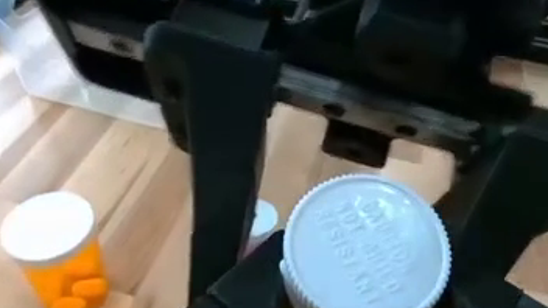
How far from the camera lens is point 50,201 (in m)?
0.287

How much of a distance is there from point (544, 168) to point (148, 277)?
0.269m

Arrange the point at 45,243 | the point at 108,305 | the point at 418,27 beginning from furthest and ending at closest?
the point at 108,305, the point at 45,243, the point at 418,27

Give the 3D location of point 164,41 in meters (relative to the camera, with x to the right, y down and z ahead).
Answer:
(-0.026, -0.027, 0.125)

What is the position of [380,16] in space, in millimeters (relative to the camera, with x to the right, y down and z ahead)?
(25, -32, 115)

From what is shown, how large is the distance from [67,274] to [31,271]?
0.018 m

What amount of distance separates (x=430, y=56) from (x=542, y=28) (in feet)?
1.750

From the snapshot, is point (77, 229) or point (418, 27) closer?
point (418, 27)

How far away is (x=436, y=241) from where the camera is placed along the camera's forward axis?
0.268ft

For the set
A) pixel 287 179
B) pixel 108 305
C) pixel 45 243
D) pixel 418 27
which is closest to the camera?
pixel 418 27

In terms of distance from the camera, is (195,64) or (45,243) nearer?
(195,64)

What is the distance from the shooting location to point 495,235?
126mm

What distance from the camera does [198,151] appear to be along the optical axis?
0.127 m

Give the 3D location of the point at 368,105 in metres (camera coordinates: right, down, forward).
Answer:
(0.025, -0.013, 0.130)

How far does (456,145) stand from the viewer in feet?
0.451

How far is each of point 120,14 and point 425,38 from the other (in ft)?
0.258

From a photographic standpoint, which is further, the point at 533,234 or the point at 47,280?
the point at 47,280

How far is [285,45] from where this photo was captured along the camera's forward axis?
0.129 metres

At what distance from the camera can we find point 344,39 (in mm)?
127

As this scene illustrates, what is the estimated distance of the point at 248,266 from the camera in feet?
0.278

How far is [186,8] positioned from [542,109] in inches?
3.84

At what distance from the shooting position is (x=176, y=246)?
350mm
